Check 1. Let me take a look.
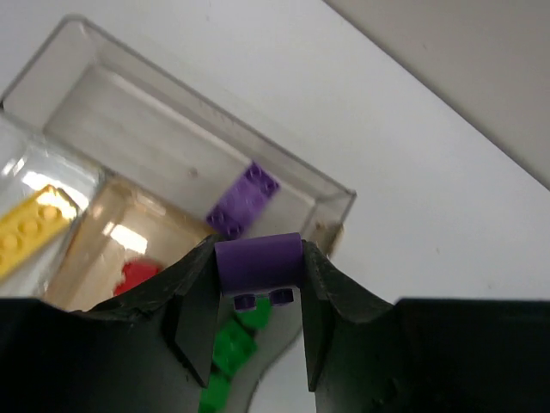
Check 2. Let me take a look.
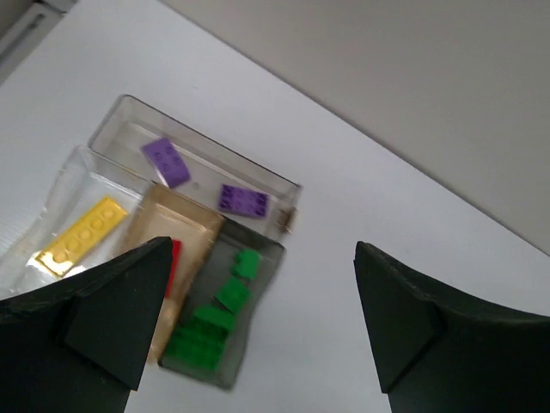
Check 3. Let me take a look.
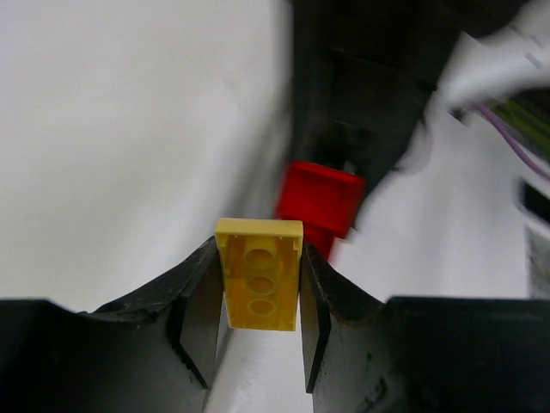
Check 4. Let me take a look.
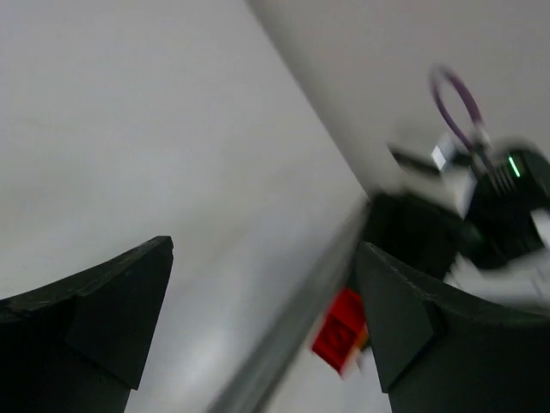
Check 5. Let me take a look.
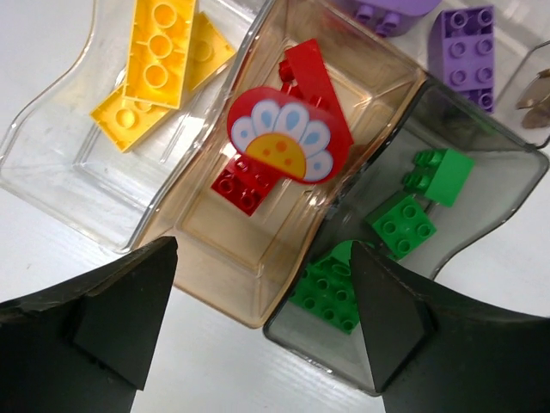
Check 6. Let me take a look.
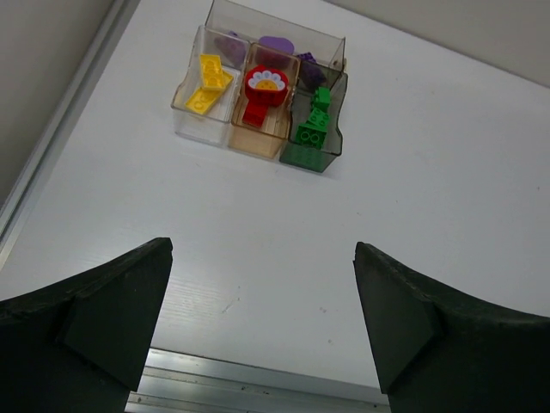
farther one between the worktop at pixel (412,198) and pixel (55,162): The worktop at pixel (412,198)
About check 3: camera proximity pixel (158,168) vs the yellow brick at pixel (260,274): The yellow brick at pixel (260,274)
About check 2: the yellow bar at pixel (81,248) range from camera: 362 mm
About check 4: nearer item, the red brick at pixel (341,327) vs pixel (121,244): The red brick at pixel (341,327)
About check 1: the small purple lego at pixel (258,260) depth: 125 mm
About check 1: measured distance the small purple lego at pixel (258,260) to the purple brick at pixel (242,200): 134 mm
